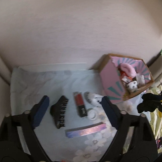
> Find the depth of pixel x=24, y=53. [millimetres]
From the lens, pixel x=24, y=53 is about 183mm away.
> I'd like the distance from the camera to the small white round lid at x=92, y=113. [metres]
The z-distance from the camera to the small white round lid at x=92, y=113 is 0.260m.
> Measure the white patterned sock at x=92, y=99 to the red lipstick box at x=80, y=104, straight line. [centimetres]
The distance separating the white patterned sock at x=92, y=99 and the red lipstick box at x=80, y=104 is roughly 4.5cm.
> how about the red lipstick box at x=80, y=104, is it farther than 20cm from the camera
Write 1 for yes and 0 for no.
1
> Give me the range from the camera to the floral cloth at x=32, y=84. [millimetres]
From the viewpoint of this photo, the floral cloth at x=32, y=84 is 255mm away.
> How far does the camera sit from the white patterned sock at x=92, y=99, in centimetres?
The z-distance from the camera to the white patterned sock at x=92, y=99 is 25.5cm.
